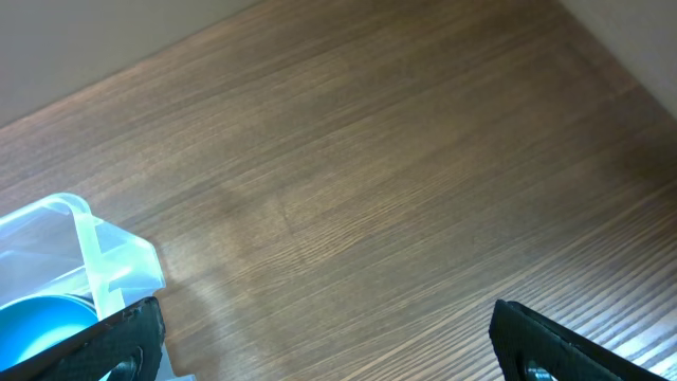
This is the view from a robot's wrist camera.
Question: how to center the jaws on the blue bowl @ (x=40, y=319)? left or right, up or down, how much
Report lengths in cm. Positive means right and up.
Answer: (-30.4, -19.5)

Question: If we only count the gripper's forward direction, how far is the blue bowl @ (x=40, y=319) from the fingertips, in cm?
Answer: 18.8

